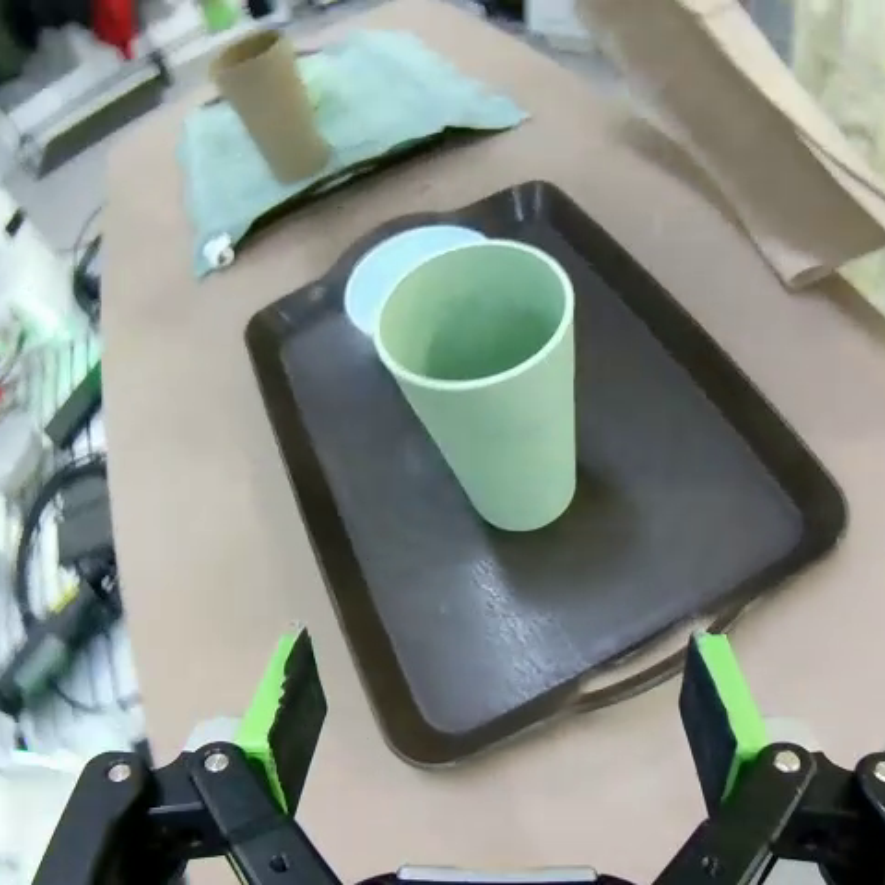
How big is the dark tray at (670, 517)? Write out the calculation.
Physical span ~ 28.7 cm
Edge pixels: (325, 581), (697, 324)
Span in the image = sqrt((697 - 325)**2 + (581 - 324)**2) = 452 px
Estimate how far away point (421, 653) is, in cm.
37.0
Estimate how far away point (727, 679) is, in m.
0.12
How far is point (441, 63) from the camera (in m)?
0.74
